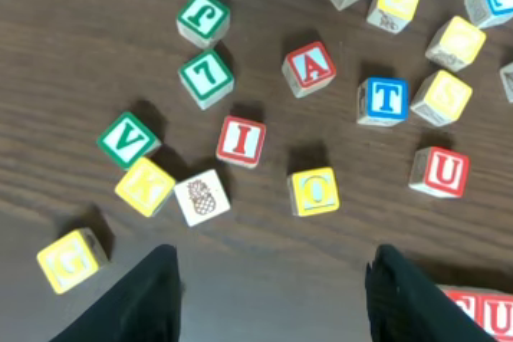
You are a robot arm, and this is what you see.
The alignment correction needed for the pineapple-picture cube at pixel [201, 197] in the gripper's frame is 46 millimeters left and 124 millimeters down.
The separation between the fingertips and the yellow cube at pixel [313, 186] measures 237 millimeters.
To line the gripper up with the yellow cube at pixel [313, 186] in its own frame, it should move 31 millimeters right and 123 millimeters down.
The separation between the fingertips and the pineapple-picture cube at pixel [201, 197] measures 230 millimeters.
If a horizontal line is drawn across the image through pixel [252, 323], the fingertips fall above it.
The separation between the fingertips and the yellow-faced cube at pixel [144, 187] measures 238 millimeters.
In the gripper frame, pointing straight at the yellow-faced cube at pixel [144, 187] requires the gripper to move down.
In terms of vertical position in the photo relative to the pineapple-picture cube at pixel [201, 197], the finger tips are further down.
